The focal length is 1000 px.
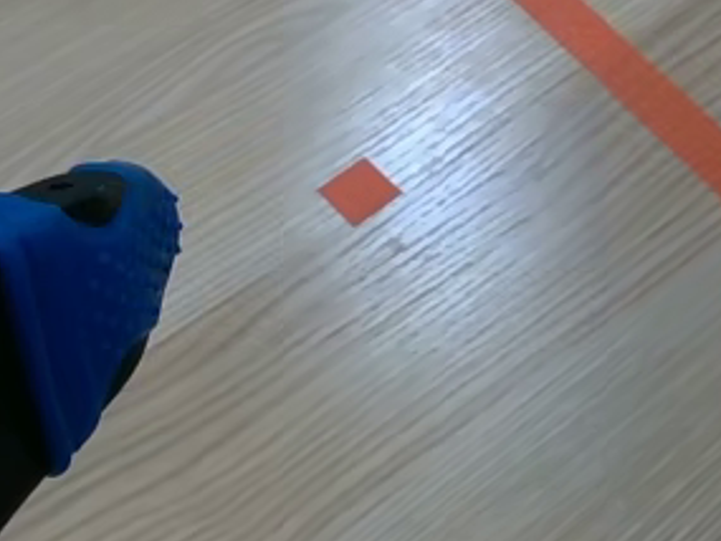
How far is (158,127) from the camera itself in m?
0.35

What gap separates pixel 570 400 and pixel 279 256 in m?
0.10

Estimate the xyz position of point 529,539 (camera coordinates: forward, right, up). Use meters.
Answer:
(0.277, 0.047, -0.073)

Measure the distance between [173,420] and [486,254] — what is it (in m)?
0.11

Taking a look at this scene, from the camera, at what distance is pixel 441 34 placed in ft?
1.17

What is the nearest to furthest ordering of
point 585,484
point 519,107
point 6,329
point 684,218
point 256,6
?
point 6,329 → point 585,484 → point 684,218 → point 519,107 → point 256,6

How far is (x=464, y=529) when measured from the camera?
281mm

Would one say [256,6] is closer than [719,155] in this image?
No

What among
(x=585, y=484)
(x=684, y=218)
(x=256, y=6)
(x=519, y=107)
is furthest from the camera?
(x=256, y=6)

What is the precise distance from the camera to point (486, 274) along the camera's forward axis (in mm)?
313

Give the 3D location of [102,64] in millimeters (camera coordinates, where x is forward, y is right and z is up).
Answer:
(368, -94, 76)

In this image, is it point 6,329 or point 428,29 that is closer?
point 6,329

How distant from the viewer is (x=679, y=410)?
0.29 metres

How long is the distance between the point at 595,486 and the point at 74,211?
0.21 meters

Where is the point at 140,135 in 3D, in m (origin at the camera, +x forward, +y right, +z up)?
(0.352, -0.076, 0.048)

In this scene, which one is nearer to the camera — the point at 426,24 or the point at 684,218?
the point at 684,218

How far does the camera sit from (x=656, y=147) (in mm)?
325

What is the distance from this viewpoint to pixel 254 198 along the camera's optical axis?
0.34 metres

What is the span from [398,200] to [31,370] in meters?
0.24

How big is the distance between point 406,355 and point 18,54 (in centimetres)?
18.9

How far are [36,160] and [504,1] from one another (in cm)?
17.6

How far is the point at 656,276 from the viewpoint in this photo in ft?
1.00

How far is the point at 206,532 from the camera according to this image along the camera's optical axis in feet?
0.95
